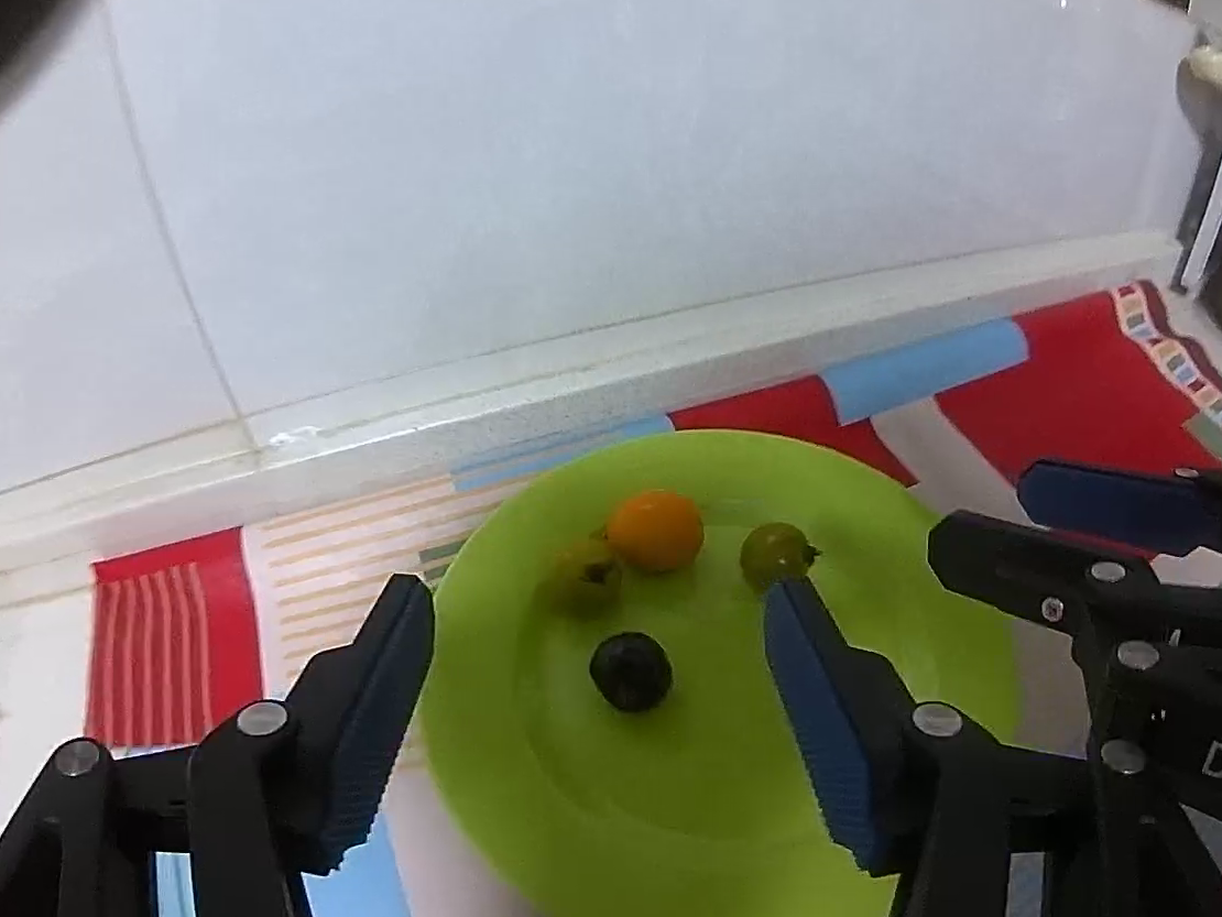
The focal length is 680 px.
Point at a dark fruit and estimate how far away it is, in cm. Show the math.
Pixel: (632, 668)
Opposite edges: (597, 689), (667, 656)
Apparent size = sqrt((667 - 597)^2 + (689 - 656)^2) = 77 px
Physical size ≈ 2.6 cm
Distance = focal length * physical size / apparent size = 680 * 2.6 / 77 = 23.0 cm
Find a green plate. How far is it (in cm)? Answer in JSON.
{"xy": [718, 859], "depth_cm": 17.7}
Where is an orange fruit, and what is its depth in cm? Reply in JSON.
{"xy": [657, 531], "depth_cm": 25.5}
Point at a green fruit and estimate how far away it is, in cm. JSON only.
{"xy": [582, 578], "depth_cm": 24.3}
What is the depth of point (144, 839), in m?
0.061
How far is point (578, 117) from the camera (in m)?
0.235
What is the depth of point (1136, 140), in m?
0.341
